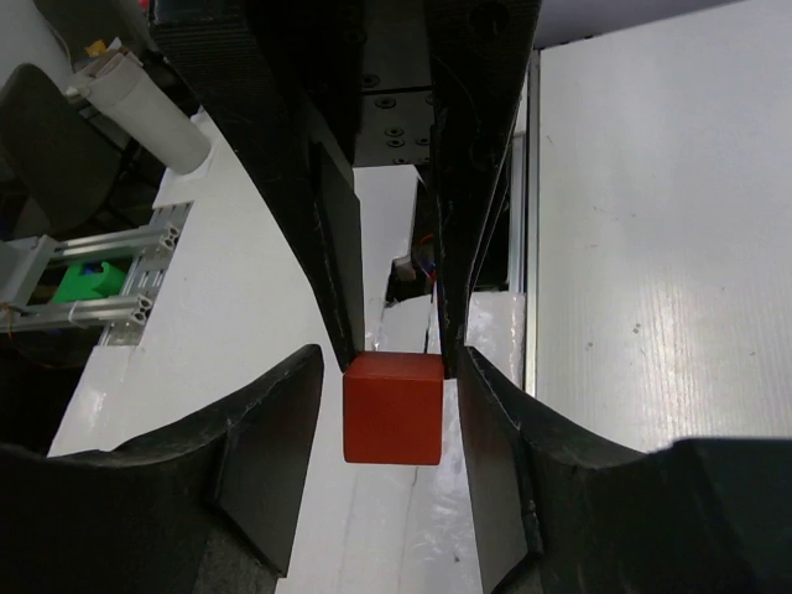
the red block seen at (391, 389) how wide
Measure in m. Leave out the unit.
0.03
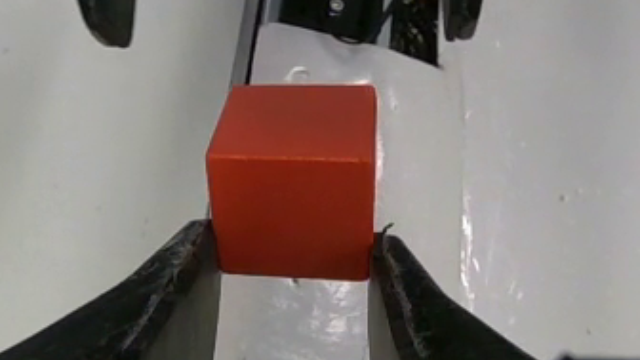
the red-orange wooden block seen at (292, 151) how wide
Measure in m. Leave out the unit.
0.03
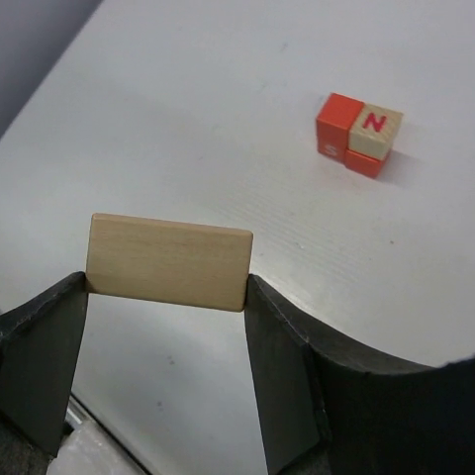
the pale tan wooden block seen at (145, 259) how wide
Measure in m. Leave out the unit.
0.03
